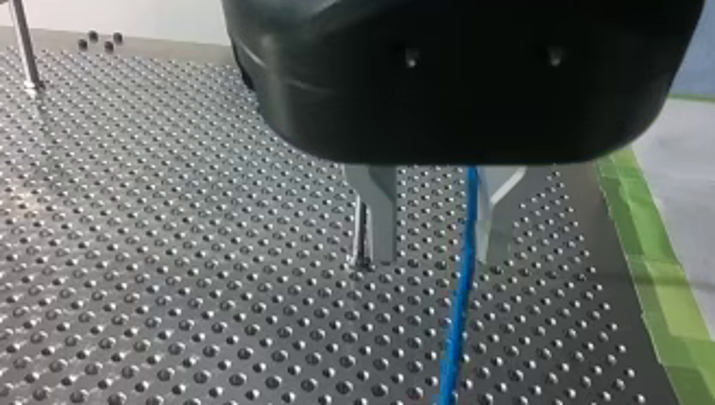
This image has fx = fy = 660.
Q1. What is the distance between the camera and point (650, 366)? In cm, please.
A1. 39.7 cm.

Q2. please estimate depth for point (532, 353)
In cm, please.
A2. 40.0 cm.

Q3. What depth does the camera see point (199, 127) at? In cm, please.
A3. 63.0 cm.

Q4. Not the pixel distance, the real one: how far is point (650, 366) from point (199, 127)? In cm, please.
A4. 43.7 cm.

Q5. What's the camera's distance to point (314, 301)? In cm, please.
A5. 43.3 cm.

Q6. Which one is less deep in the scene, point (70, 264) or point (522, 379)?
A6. Point (522, 379).

